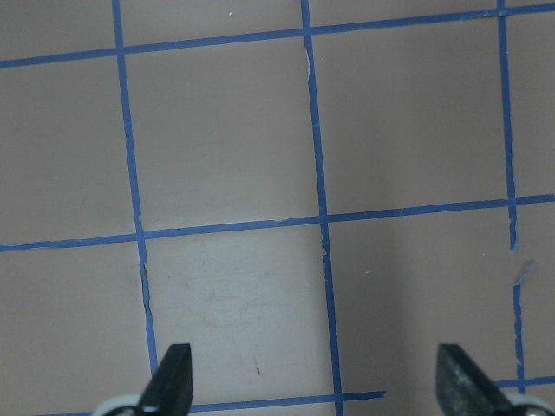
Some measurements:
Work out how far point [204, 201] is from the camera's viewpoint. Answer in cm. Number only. 52.0
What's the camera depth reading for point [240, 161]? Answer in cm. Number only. 51.6
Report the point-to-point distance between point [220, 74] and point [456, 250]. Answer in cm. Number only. 37.8
